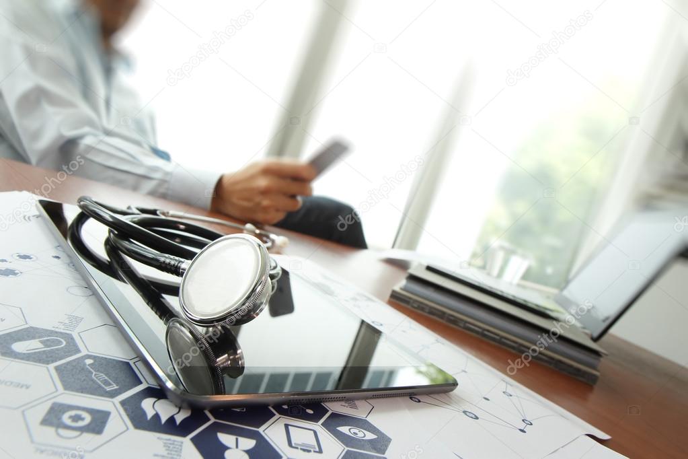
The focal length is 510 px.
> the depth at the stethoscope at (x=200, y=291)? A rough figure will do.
24 centimetres.
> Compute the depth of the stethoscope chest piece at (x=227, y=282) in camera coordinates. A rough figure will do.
25 centimetres.
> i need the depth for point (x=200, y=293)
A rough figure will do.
24 centimetres.
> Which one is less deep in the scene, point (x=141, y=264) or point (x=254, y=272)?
Point (x=254, y=272).
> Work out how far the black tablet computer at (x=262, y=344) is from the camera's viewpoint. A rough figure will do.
24 centimetres.
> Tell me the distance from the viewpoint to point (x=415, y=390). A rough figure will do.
25 centimetres.
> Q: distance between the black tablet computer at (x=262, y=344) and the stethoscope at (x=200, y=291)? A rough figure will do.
4 centimetres.
